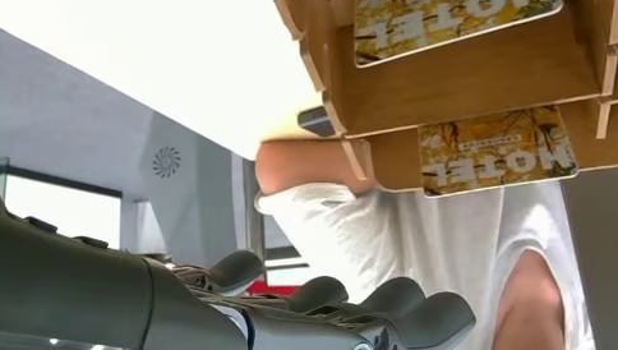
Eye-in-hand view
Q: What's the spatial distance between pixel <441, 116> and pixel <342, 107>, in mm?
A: Between pixel <441, 116> and pixel <342, 107>, the distance is 38 mm.
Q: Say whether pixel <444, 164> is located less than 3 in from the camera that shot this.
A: No.
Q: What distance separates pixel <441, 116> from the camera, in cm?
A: Pixel <441, 116> appears at a camera distance of 20.3 cm.
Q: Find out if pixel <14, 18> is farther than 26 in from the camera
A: No.
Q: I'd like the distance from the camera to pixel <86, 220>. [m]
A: In camera coordinates, pixel <86, 220> has a depth of 3.017 m.
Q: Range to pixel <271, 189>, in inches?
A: From the lens, pixel <271, 189> is about 24.1 in away.
